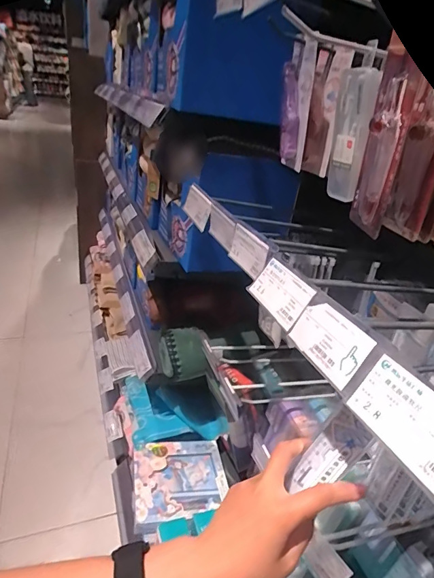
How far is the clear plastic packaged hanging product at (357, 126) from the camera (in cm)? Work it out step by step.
Opposite edges: (364, 67), (334, 199)
Real size ≈ 15.9 cm
Apparent size = √((364 - 334)² + (199 - 67)²) = 135 px
Focal length ≈ 390 px
Depth = focal length × real size / apparent size = 390 × 15.9 / 135 = 45.9 cm
